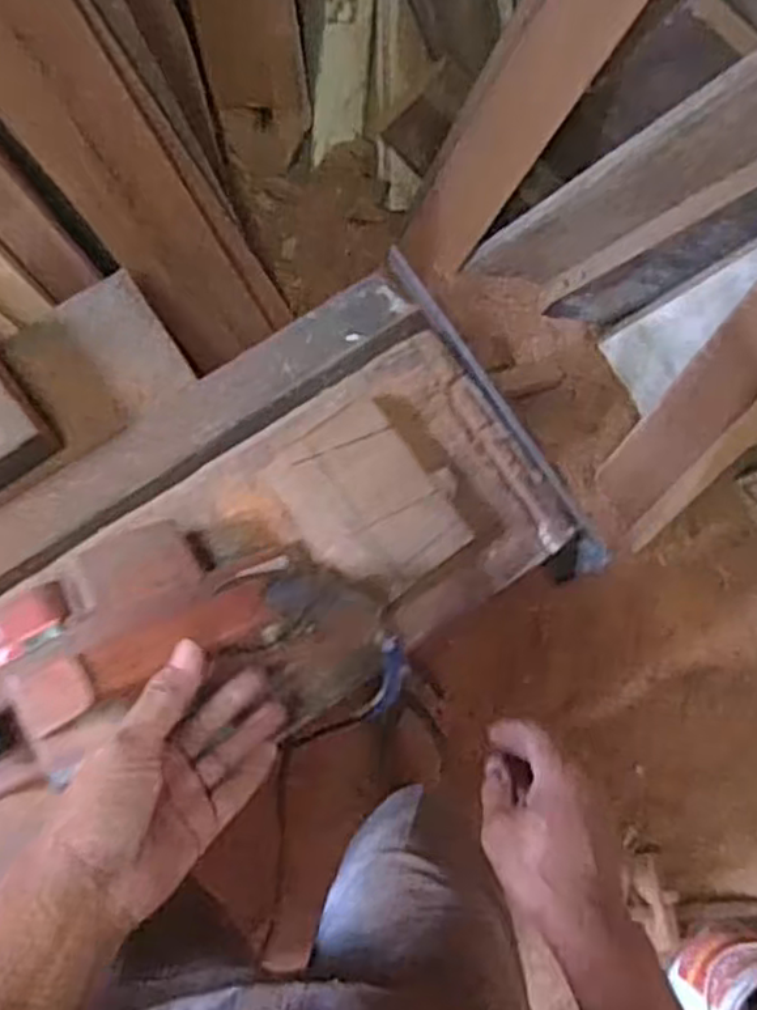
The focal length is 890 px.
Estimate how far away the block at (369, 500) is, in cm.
65.3
